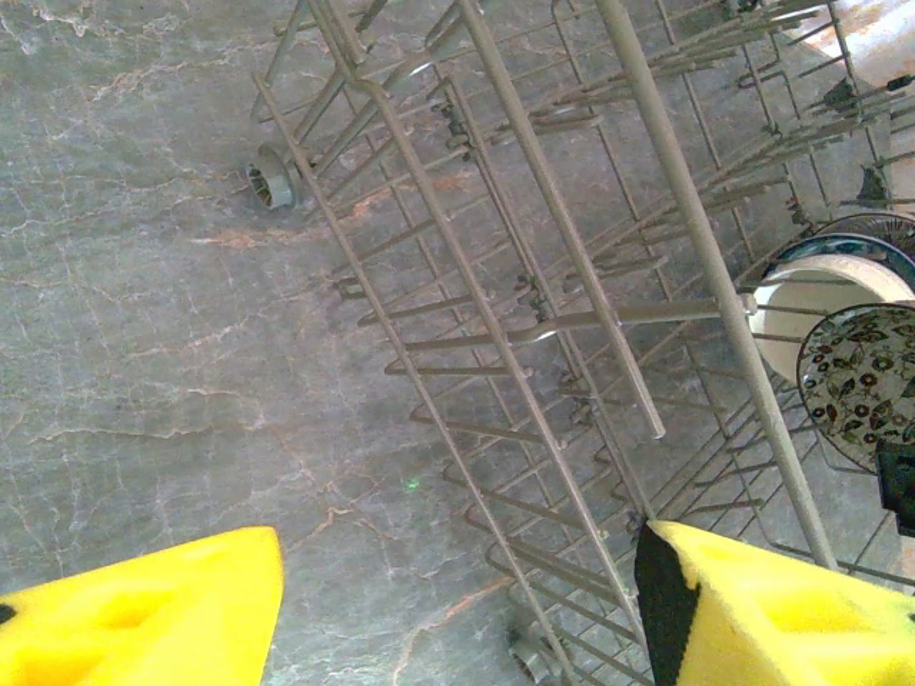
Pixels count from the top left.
1. How far ahead of your fingertips is the rack at (554,270), counting only the way the gripper faces?
12.7 in.
2. Quick one: fingertip distance to the cream-white bowl at (865,282)?
15.9 in.
3. Looking at the image, does the rack at (554,270) sit to the right of the end effector? Answer yes or no.
Yes.
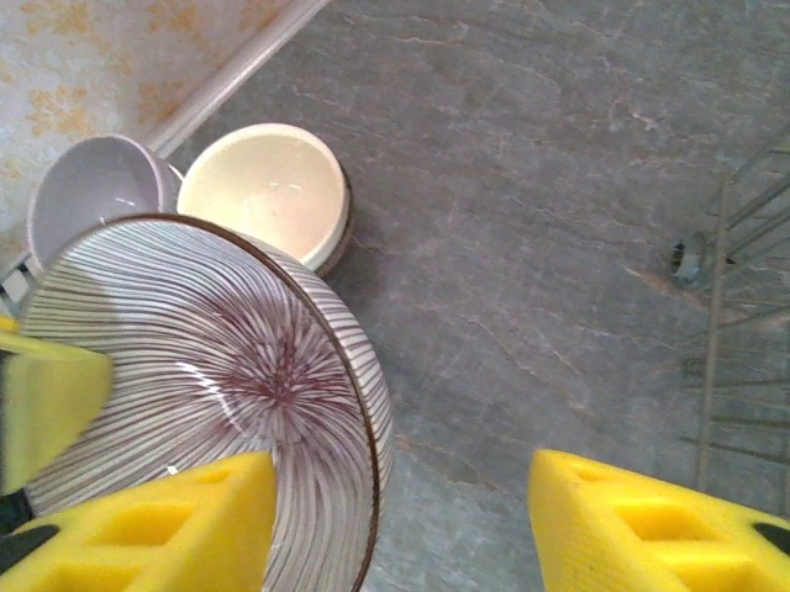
4. How far ahead of your fingertips is the round ceramic bowl at (267,181), counting only the way the gripper faces?
11.8 in.
5. Looking at the image, does the round ceramic bowl at (267,181) sit to the right of the end effector? Answer yes or no.
No.
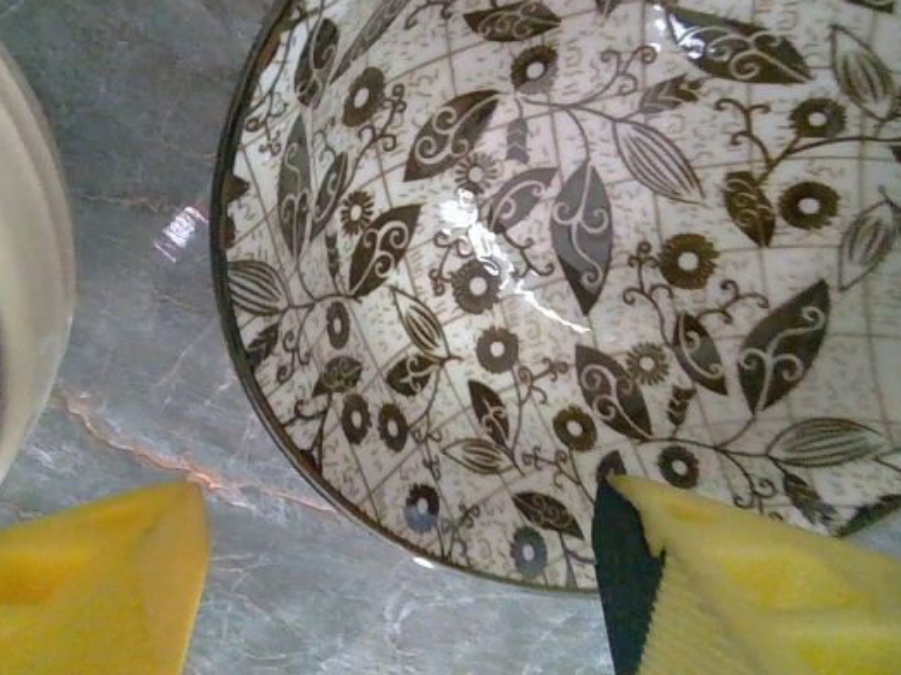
6. How far ahead of your fingertips is the bowl at (581,202), counting only the way the gripper faces?
2.2 in.
7. Looking at the image, does the bowl at (581,202) sit to the right of the end effector? Answer yes or no.
Yes.
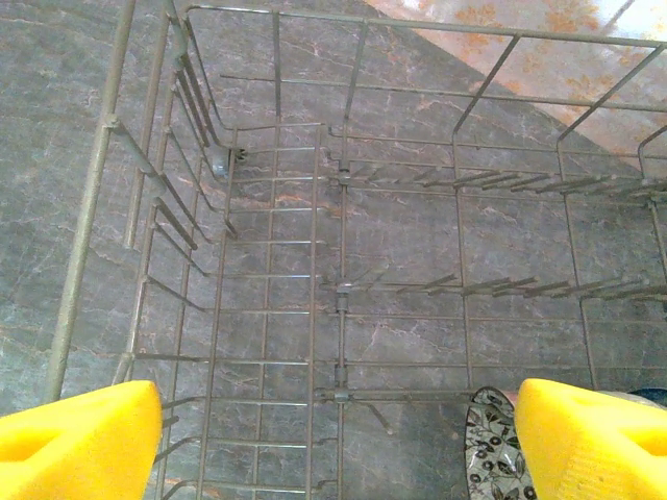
8. How far ahead of your fingertips is the dish rack at (269,255), counting only the way the gripper faces?
10.7 in.
9. Looking at the image, does the dish rack at (269,255) sit to the right of the end effector? Answer yes or no.
No.
